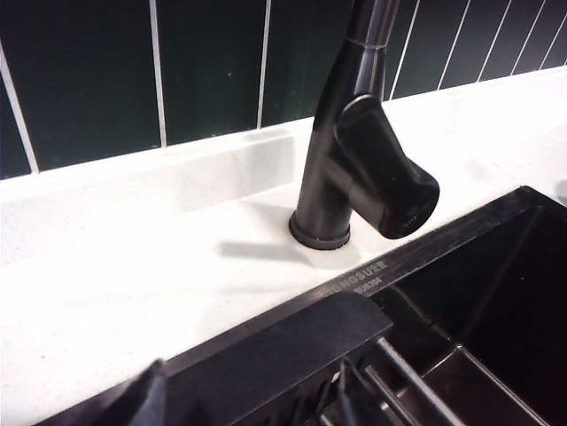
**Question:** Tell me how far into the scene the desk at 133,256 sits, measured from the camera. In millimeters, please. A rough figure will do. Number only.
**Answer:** 266

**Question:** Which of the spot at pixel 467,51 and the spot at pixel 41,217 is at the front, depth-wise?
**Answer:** spot at pixel 41,217

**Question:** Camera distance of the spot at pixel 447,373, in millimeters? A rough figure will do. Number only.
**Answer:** 459

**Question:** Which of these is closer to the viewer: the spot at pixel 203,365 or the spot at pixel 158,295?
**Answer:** spot at pixel 203,365

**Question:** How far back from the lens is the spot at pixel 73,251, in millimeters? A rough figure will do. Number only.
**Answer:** 261

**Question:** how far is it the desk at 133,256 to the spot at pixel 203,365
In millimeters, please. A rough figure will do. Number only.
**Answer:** 96

